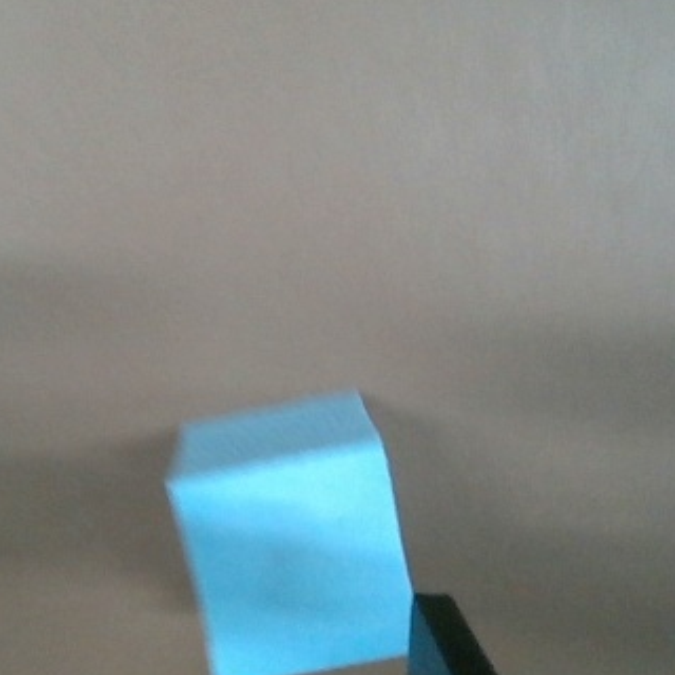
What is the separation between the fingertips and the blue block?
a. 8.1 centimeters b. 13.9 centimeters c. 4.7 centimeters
c
